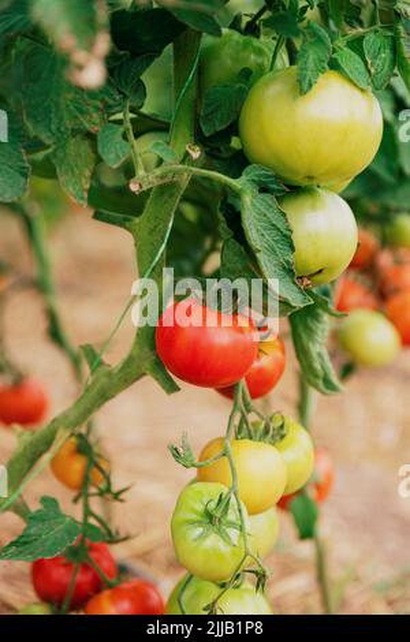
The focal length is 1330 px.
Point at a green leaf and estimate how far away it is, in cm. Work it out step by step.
Position in the image: (272, 243)
Edges: (250, 190), (297, 306)
Apparent size = √((297 - 250)² + (306 - 190)²) = 125 px
Physical size ≈ 7.9 cm
Distance = focal length · physical size / apparent size = 1330 · 7.9 / 125 = 84.1 cm
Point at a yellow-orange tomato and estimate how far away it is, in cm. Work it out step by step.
Position in the image: (249, 470)
Edges: (202, 450), (283, 489)
Apparent size = √((283 - 202)² + (489 - 450)²) = 90 px
Physical size ≈ 6.1 cm
Distance = focal length · physical size / apparent size = 1330 · 6.1 / 90 = 90.1 cm
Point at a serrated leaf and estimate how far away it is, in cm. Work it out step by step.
Position in the image: (315, 349)
Edges: (304, 308), (325, 394)
Apparent size = √((325 - 304)² + (394 - 308)²) = 89 px
Physical size ≈ 6.7 cm
Distance = focal length · physical size / apparent size = 1330 · 6.7 / 89 = 100.1 cm
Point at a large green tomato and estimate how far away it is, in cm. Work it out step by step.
Position in the image: (310, 127)
Edges: (239, 119), (380, 138)
Apparent size = √((380 - 239)² + (138 - 119)²) = 142 px
Physical size ≈ 9.0 cm
Distance = focal length · physical size / apparent size = 1330 · 9.0 / 142 = 84.3 cm
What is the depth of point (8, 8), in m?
0.818
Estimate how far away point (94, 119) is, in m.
0.855
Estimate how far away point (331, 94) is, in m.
0.841
